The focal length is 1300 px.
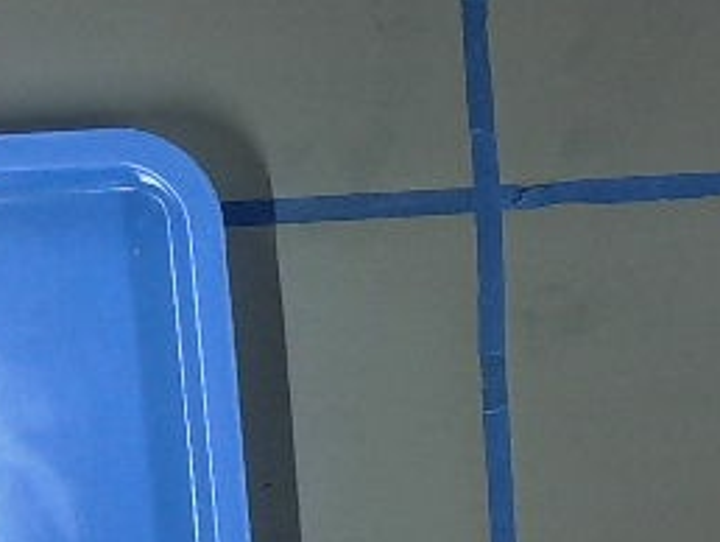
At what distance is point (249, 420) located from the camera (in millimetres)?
515

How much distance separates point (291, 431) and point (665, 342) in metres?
0.151

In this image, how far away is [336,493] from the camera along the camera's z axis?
1.703 ft

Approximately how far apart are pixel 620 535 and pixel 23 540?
23.7 centimetres

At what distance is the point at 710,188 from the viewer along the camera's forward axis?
491 mm

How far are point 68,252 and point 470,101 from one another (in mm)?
164

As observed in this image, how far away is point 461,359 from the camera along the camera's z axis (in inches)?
19.97

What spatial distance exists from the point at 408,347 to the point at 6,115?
17.6cm

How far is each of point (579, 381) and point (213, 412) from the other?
142mm

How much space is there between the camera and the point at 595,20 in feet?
1.580

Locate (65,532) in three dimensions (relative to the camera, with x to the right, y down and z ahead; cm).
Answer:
(-11.5, 10.3, 52.5)

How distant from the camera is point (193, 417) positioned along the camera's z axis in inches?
19.84

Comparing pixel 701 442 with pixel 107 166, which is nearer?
pixel 107 166

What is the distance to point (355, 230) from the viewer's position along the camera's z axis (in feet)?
1.641

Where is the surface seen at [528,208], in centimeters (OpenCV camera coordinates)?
(6.5, -2.4, 49.5)

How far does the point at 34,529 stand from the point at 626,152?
0.275 meters

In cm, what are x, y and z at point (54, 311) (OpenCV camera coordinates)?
(-11.7, 1.5, 51.0)

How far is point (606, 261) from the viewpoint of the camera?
49.8 cm

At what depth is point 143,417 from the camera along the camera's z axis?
51.6 cm
